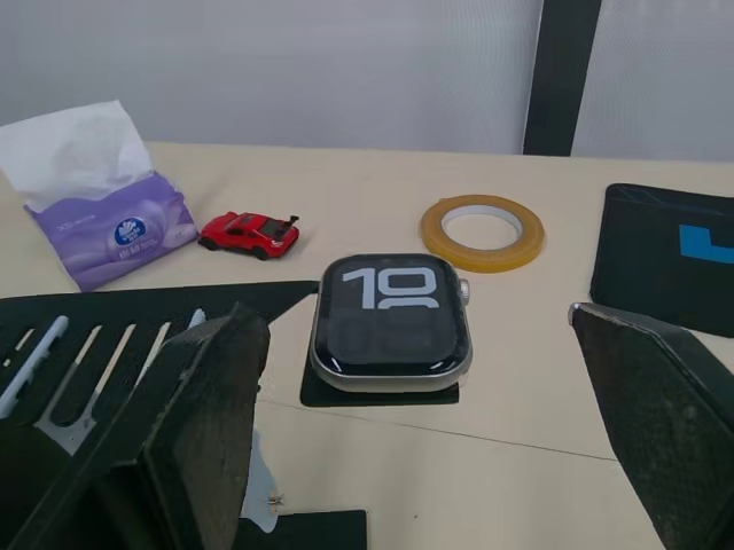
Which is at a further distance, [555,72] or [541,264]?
[555,72]

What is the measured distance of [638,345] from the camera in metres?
0.076

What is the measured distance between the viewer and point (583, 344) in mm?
98

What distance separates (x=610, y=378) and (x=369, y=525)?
19.2cm

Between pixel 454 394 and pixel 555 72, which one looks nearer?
pixel 454 394

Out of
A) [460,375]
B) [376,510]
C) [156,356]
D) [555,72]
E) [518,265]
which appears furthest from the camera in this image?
[555,72]

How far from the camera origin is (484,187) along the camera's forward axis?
498mm

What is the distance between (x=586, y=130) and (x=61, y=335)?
69.0 centimetres

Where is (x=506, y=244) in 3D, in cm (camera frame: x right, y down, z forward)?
(12.7, -2.4, 41.3)

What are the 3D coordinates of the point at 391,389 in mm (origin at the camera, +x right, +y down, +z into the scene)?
(5, 25, 94)

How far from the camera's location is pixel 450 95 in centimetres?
66.4

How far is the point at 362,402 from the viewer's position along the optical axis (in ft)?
0.336

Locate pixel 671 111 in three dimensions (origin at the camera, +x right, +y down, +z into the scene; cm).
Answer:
(40.7, -21.2, 59.8)

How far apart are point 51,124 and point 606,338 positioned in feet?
1.541

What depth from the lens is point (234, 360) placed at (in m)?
0.082

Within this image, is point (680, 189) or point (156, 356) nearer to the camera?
point (156, 356)

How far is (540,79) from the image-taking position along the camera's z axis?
0.612 meters

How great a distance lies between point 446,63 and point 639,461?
25.80 inches

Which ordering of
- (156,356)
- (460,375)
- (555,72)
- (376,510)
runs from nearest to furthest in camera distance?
1. (156,356)
2. (460,375)
3. (376,510)
4. (555,72)

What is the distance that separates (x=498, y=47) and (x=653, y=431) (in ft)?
2.133

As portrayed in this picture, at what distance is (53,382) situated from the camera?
0.338 feet

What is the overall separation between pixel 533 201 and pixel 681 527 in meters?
0.430

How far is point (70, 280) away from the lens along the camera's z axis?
0.421 metres
